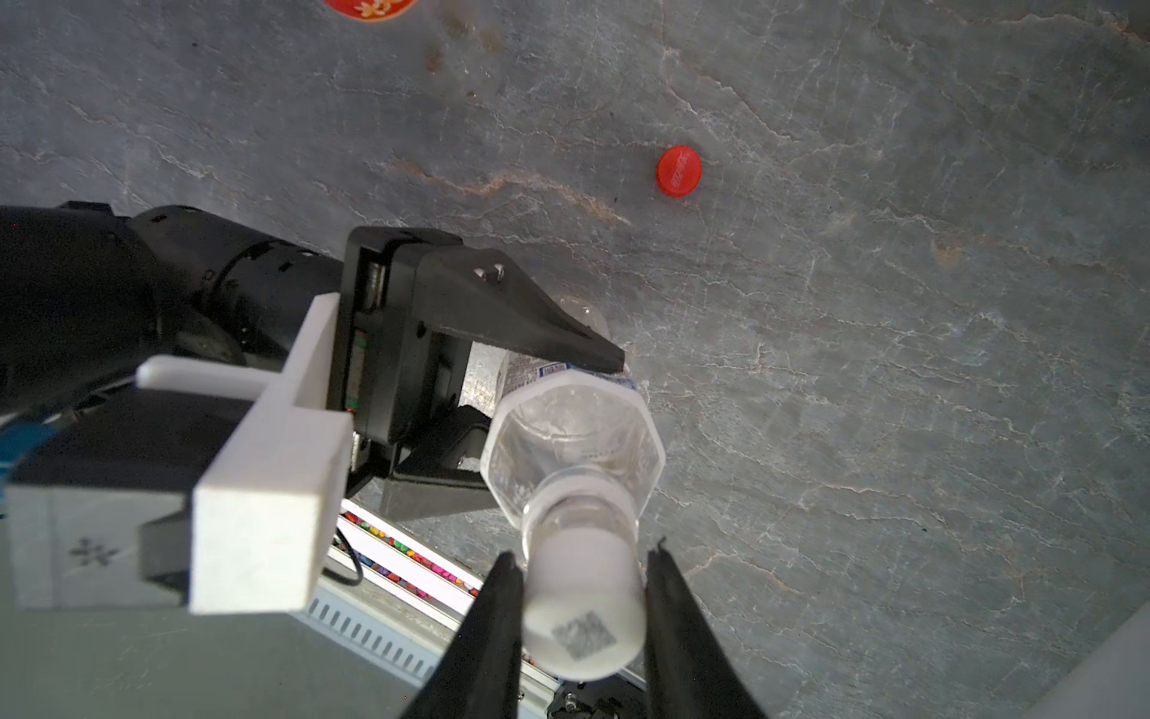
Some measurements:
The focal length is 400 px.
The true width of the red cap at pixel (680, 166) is 2.9 centimeters.
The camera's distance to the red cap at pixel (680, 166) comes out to 26.5 centimeters.
